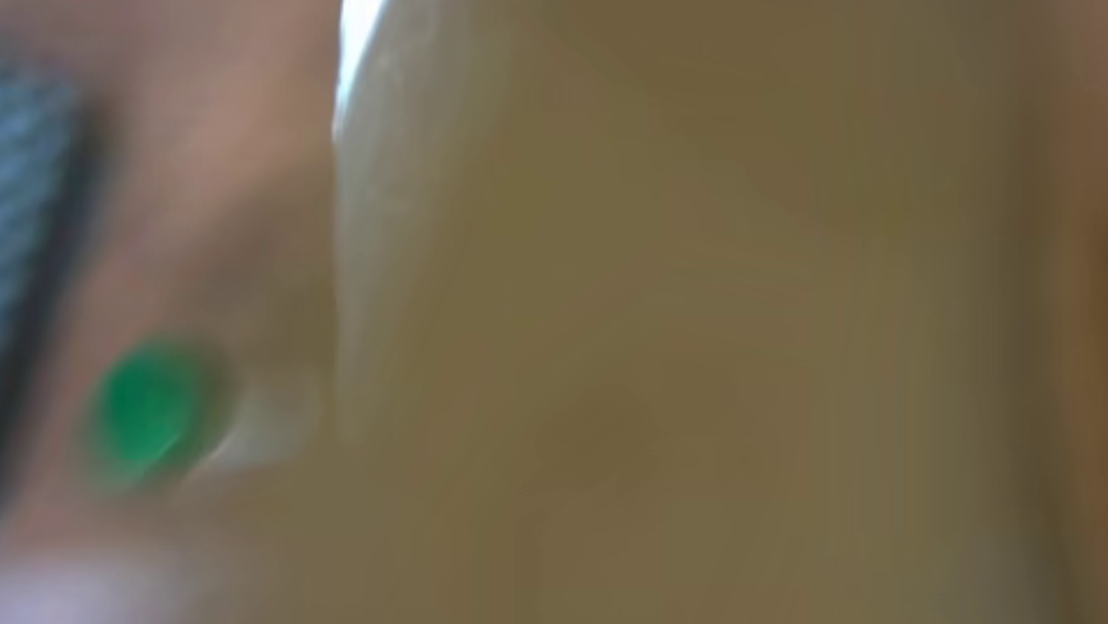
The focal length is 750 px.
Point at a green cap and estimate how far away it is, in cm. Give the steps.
Location: (156, 407)
Edge pixels: (154, 344), (154, 476)
Size in pixels = 476 − 344 = 132 px
Actual size ≈ 6.5 cm
Distance from the camera = focal length × actual size ÷ size in pixels = 750 × 6.5 ÷ 132 = 36.9 cm
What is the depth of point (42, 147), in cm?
50.6
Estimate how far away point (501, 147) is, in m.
0.41
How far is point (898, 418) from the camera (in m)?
0.32
